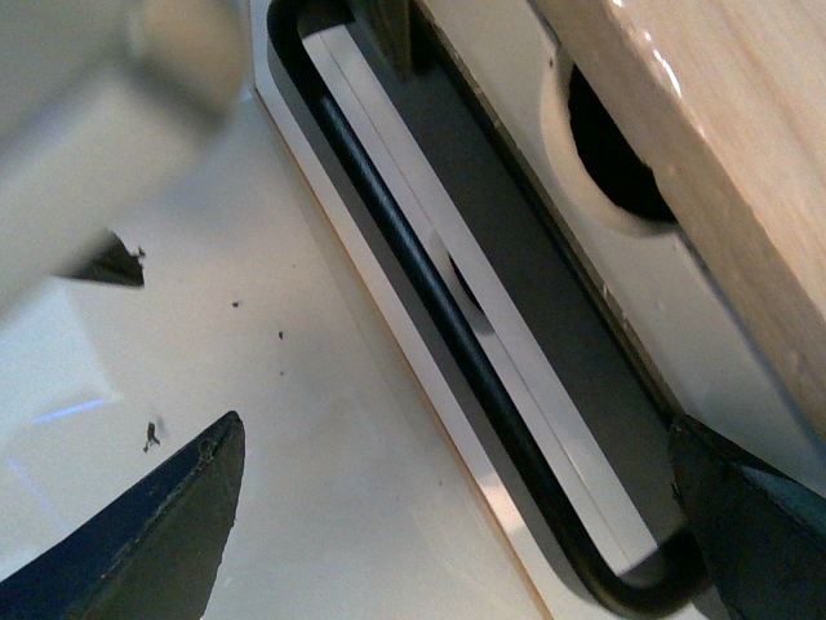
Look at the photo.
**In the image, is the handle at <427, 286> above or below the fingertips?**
Above.

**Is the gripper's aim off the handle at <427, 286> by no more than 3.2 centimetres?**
Yep

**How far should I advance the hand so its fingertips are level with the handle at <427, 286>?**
Approximately 0.9 inches.

